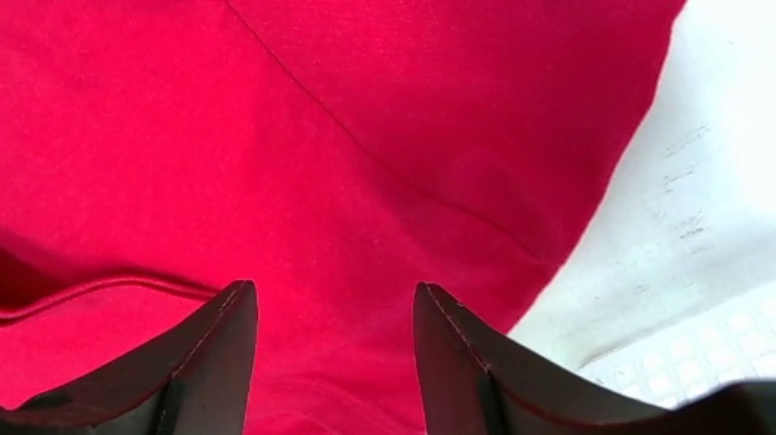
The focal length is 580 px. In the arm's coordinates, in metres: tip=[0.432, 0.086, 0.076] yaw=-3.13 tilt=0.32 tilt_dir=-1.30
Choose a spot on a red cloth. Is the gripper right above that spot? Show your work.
Red cloth: at (335, 83)
Where the gripper would land: (351, 172)
Offset right in the picture ~ -0.006 m
Offset up in the picture ~ 0.033 m
Picture right, in the arm's axes = (cos(yaw), sin(yaw)) = (cos(-3.13), sin(-3.13)) = (-1.000, -0.012)
Picture up, in the arm's axes = (-sin(yaw), cos(yaw)) = (0.012, -1.000)
Move = offset right * picture right + offset up * picture up = -0.006 * (-1.000, -0.012) + 0.033 * (0.012, -1.000) = (0.006, -0.033) m
New position = tip + move = (0.432, 0.086) + (0.006, -0.033) = (0.438, 0.053) m
Length of the move = sqrt(0.006**2 + (-0.033)**2) = 0.034 m
Lined up (within 0.02 m)? 0.034 >= 0.02, so no
